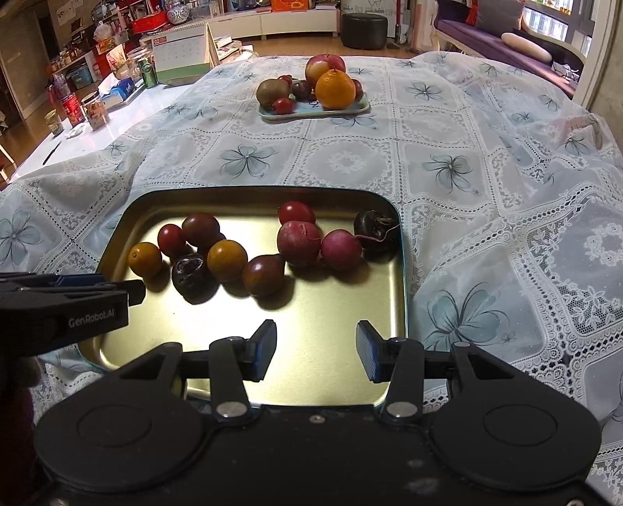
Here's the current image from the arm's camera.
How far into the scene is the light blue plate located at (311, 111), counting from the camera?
46 cm.
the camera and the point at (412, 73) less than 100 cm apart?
Yes.
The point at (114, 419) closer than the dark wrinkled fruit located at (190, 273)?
Yes.
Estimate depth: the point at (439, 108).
44 cm.
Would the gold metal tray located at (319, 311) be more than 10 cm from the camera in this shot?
Yes.
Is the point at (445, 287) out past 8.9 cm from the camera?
Yes.
